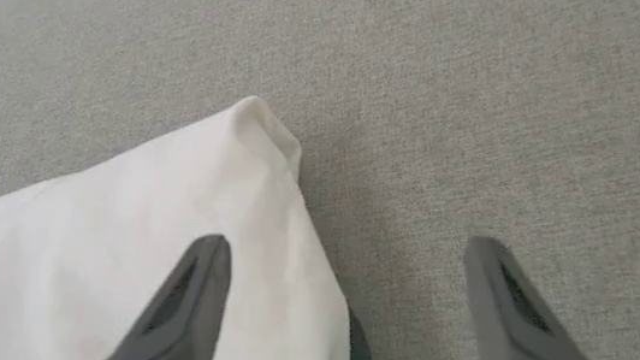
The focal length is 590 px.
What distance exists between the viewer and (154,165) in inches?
8.49

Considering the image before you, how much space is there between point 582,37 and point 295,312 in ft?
0.504

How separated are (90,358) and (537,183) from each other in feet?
0.550

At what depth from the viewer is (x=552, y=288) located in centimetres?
19.2

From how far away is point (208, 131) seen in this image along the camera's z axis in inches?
8.25

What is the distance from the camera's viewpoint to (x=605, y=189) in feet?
0.648

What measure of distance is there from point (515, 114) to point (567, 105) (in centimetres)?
1.9

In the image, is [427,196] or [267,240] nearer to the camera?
[267,240]

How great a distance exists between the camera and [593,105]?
8.36 inches

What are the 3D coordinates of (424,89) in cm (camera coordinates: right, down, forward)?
(4.4, -3.8, 24.8)

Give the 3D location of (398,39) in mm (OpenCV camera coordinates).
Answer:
(36, -64, 268)

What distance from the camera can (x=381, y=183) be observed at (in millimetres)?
236

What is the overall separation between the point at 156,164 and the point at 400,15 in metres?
0.134

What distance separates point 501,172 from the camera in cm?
21.6

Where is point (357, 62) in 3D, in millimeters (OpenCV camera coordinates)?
(17, -54, 272)

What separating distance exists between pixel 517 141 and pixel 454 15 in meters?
0.074

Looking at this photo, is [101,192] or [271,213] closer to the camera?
[271,213]

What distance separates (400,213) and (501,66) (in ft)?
0.241

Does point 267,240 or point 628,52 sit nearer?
point 267,240

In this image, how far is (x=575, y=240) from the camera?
0.195 m

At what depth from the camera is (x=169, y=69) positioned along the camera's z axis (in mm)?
332
